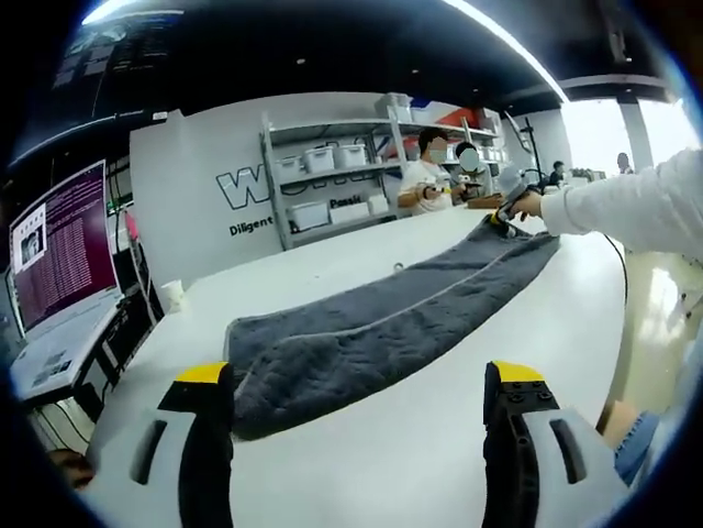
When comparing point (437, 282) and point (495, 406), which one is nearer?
point (495, 406)

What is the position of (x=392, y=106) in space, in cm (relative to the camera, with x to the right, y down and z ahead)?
(47.7, -202.9, 249.7)

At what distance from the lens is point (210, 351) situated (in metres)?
0.31

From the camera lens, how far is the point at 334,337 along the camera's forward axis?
262mm

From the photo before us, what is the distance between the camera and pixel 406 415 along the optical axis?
0.525 ft

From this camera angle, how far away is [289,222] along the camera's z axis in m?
2.53

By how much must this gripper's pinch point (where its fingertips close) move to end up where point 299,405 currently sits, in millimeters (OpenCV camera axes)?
(-48, 77, 53)

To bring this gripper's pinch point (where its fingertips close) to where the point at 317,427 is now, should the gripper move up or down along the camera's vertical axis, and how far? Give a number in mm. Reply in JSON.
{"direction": "down", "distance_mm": 90}

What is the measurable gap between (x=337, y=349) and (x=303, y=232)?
215.7 centimetres

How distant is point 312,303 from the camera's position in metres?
0.42

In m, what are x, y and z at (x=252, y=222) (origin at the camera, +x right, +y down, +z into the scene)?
(-1.227, -0.479, 2.541)

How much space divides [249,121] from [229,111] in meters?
0.34

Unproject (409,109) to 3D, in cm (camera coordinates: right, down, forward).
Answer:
(72.1, -207.6, 259.9)

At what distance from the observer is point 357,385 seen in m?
0.20

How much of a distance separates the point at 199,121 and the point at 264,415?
3.18 metres

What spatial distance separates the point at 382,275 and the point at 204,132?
114.97 inches

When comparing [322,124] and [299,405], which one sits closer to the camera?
[299,405]

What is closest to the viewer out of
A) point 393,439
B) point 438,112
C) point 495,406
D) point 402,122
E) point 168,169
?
point 495,406

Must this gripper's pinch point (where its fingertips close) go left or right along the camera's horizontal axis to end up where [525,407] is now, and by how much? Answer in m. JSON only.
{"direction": "right", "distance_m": 0.064}

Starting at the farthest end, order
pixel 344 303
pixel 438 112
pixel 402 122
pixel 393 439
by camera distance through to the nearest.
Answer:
pixel 438 112 → pixel 402 122 → pixel 344 303 → pixel 393 439

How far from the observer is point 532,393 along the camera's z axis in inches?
2.43

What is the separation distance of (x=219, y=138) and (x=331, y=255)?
2.54 metres

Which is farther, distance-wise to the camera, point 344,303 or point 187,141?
point 187,141

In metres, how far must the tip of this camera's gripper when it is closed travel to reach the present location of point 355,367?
0.11

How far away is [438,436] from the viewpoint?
13.1 cm

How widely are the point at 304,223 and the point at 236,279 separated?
1.75 metres

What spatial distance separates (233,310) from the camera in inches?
18.55
